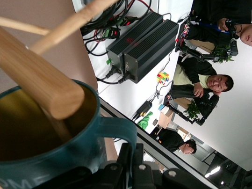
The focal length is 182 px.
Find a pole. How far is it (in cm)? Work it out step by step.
Position in the image: (35, 77)
Opposite edges: (19, 86), (41, 57)
Size in pixels = sqrt((41 - 19)^2 + (86 - 57)^2) = 36 px
True size ≈ 2.3 cm
Depth = focal length * true size / size in pixels = 182 * 2.3 / 36 = 11.6 cm
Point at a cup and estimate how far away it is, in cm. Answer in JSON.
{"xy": [63, 160], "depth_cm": 10.4}
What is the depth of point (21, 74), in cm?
11.3
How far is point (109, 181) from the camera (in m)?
0.10
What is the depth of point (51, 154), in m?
0.10
